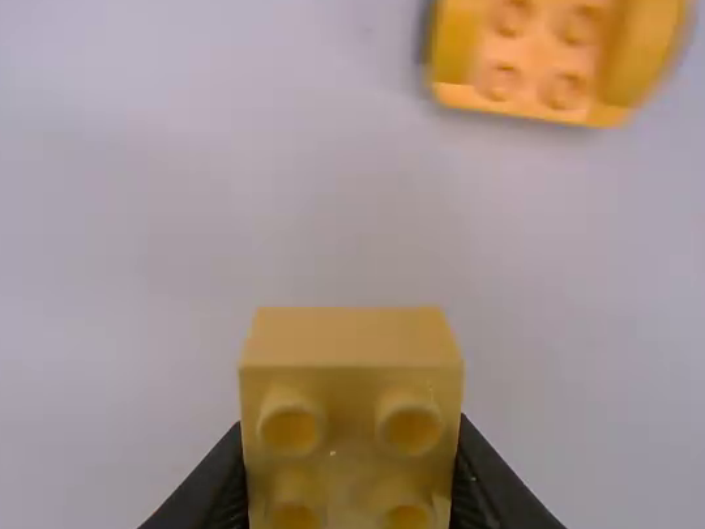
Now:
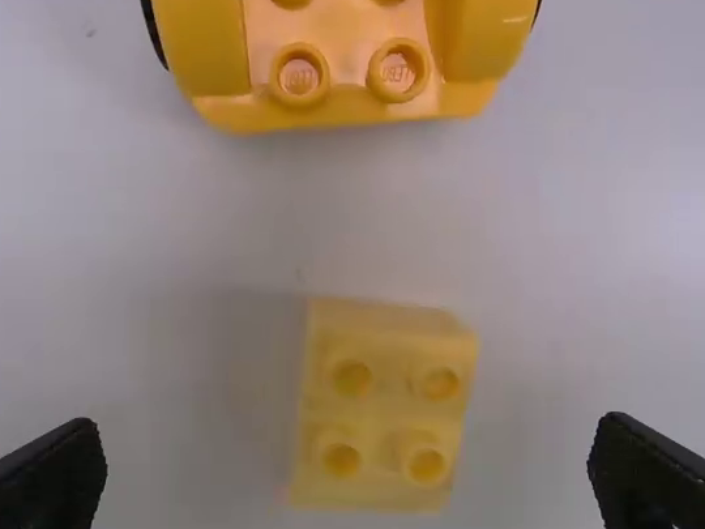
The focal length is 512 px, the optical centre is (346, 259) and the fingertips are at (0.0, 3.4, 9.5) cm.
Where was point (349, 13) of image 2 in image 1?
[543, 48]
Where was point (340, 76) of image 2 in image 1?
[526, 85]
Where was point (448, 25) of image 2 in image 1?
[607, 67]
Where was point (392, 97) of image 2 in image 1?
[557, 105]
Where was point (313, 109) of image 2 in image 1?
[504, 102]
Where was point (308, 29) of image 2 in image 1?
[514, 52]
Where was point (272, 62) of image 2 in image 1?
[487, 68]
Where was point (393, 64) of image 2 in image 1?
[564, 85]
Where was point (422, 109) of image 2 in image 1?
[575, 117]
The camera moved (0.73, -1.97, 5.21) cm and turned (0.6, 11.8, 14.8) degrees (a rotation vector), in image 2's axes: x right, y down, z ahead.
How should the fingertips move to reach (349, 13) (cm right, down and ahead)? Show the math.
Same point in image 1: (543, 48)
Lens distortion: small, but the parallax is too slight for a reliable depth
Estimated depth ≈ 8.0 cm
Right of the camera = (x − centre x) × depth ÷ focal length = (349 − 346) × 8.0 ÷ 512 = 0.0 cm
Down from the camera = (y − centre y) × depth ÷ focal length = (13 − 259) × 8.0 ÷ 512 = -3.8 cm
From the fingertips = (right, down, depth) − fingertips = (0.0, -3.8, 8.0) − (0.0, 3.4, 9.5) = (0.0, -7.2, -1.5) cm
Would closing now pinch that exact spot? no
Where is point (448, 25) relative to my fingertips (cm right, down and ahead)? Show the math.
Same point in image 1: (607, 67)
Lens distortion: small, but the parallax is too slight for a reliable depth
Estimated depth ≈ 7.9 cm
Right of the camera = (x − centre x) × depth ÷ focal length = (448 − 346) × 7.9 ÷ 512 = 1.6 cm
Down from the camera = (y − centre y) × depth ÷ focal length = (25 − 259) × 7.9 ÷ 512 = -3.6 cm
From the fingertips = (right, down, depth) − fingertips = (1.6, -3.6, 7.9) − (0.0, 3.4, 9.5) = (1.6, -7.0, -1.6) cm
Would closing now pinch that exact spot? no
